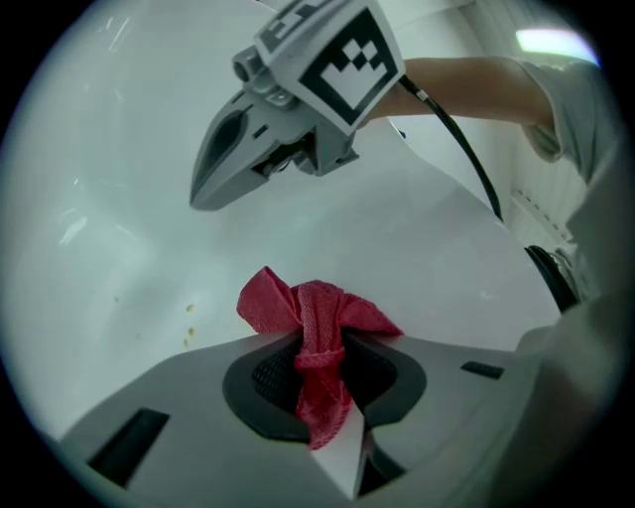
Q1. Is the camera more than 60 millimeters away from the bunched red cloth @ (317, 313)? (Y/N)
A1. Y.

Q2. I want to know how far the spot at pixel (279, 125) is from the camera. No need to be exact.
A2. Approximately 70 millimeters.

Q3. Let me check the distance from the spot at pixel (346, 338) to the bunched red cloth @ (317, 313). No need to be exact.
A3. Approximately 24 millimeters.

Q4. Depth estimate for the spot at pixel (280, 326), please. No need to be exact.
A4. Approximately 95 millimeters.

